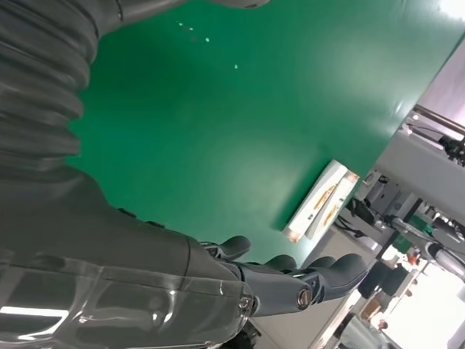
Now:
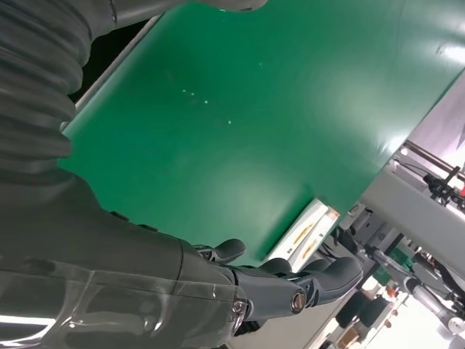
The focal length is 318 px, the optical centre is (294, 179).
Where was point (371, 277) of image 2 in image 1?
[390, 247]
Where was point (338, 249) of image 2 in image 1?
[355, 221]
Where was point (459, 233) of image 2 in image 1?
out of view
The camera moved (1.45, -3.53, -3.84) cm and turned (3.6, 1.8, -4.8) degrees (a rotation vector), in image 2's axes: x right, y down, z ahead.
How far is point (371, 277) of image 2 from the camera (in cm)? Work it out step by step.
In image 1: (390, 247)
Lens distortion: small
Corrected for the turn = (390, 247) rotated by (-3.6, -1.8, 4.8) degrees = (374, 275)
Shift in x = 374 − 371 = 3 px, too small to triangulate
Depth by eye ≈ 242.3 cm
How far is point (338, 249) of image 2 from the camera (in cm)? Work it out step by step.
In image 1: (355, 221)
Lens distortion: small
Corrected for the turn = (355, 221) rotated by (-3.6, -1.8, 4.8) degrees = (341, 246)
Shift in x = 341 − 338 = 3 px, too small to triangulate
Depth by eye ≈ 268.0 cm
